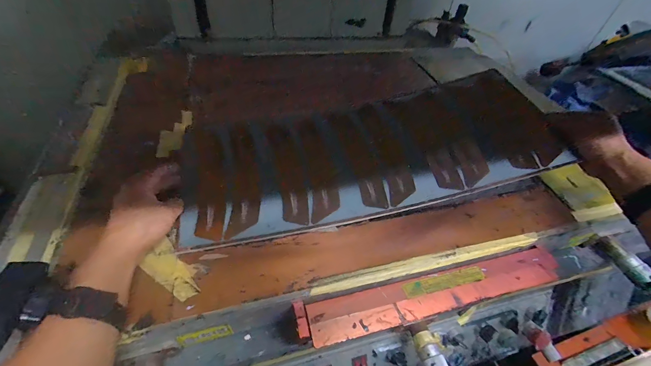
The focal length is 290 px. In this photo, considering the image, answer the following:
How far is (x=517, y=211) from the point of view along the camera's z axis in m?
0.474

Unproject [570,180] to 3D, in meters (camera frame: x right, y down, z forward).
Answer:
(0.455, -0.005, 0.535)

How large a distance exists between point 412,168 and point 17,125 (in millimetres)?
1778

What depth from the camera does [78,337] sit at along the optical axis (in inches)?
9.65

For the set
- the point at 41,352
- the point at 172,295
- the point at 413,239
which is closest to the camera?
the point at 41,352

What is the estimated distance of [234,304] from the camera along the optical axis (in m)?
0.342

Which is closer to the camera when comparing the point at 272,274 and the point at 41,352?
the point at 41,352

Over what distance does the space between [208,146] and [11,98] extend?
4.832 feet

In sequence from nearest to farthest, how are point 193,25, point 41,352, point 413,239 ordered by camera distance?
point 41,352
point 413,239
point 193,25

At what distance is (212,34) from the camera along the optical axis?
88.9 cm

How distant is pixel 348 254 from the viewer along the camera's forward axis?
16.08 inches

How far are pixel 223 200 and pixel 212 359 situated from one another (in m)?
0.212

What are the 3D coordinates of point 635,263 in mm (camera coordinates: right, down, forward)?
(511, 132, 475)

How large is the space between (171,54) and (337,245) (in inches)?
32.67

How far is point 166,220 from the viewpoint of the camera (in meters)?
0.355

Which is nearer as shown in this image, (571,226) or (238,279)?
(238,279)

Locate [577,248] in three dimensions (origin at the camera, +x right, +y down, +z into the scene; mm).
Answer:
(447, 117, 511)

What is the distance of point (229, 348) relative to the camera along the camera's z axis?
1.243 ft

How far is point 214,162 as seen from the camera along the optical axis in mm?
477

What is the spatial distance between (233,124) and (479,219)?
0.456 m

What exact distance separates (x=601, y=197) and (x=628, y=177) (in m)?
0.129

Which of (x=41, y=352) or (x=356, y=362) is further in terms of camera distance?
(x=356, y=362)

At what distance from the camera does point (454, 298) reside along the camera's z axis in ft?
1.282
